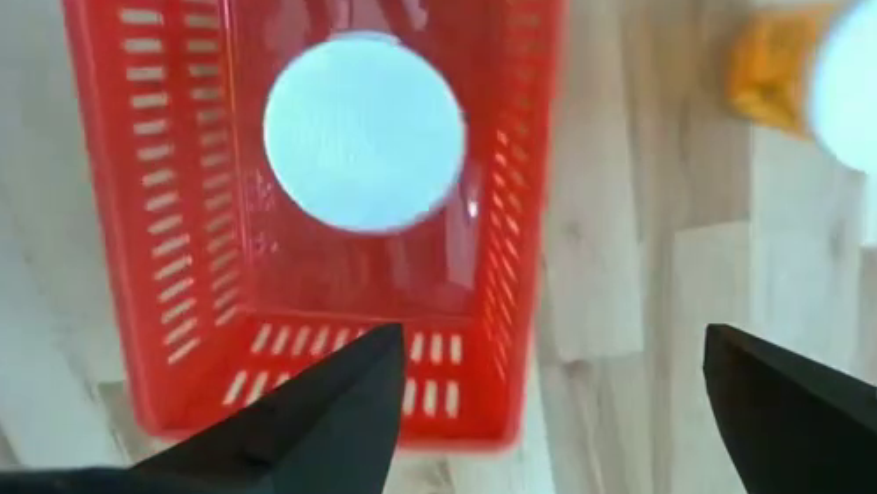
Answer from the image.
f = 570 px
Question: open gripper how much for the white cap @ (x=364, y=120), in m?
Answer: 0.043 m

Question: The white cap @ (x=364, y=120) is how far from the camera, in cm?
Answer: 12.5 cm

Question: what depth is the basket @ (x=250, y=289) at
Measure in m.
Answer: 0.209 m

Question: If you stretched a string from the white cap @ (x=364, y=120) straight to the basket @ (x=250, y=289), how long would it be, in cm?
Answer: 11.4 cm

